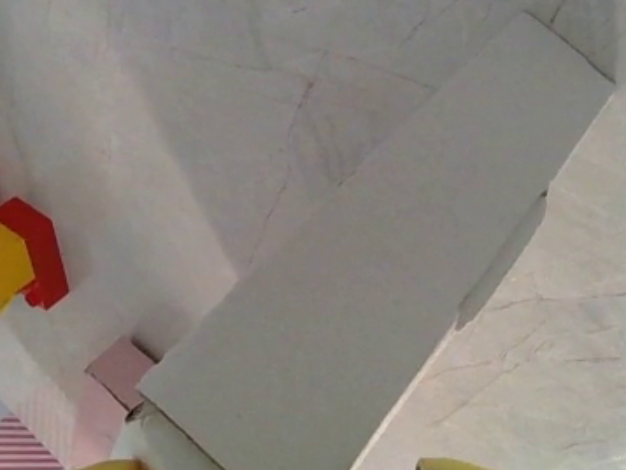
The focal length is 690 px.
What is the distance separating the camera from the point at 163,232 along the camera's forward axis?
315 mm

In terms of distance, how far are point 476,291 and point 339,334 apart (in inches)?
1.10

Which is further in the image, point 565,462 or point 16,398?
point 16,398

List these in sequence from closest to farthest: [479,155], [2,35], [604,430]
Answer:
[479,155]
[604,430]
[2,35]

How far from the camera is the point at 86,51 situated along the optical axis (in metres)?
0.268

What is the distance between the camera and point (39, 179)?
0.358m

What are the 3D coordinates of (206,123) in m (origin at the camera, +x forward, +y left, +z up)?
(0.252, 0.040, 0.041)

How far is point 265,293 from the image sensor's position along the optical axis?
0.339 feet

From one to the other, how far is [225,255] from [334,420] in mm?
205

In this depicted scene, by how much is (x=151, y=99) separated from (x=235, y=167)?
0.043 metres

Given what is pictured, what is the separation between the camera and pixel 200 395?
91mm

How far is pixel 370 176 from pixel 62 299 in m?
0.360

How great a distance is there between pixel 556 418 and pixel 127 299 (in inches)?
9.26

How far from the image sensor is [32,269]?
381 mm

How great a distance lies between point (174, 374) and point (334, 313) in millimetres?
26

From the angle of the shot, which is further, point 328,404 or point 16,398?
point 16,398

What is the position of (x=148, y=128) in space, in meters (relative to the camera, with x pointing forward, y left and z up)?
(0.274, 0.067, 0.043)

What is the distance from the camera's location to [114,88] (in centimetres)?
27.3

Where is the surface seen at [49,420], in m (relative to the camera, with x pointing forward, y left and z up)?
(0.632, 0.248, -0.174)

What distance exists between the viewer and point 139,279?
0.357m

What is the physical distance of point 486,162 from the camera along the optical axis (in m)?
0.133

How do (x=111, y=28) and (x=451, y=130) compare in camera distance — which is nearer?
(x=451, y=130)

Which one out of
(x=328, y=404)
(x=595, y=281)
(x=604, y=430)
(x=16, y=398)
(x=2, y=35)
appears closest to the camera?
(x=328, y=404)
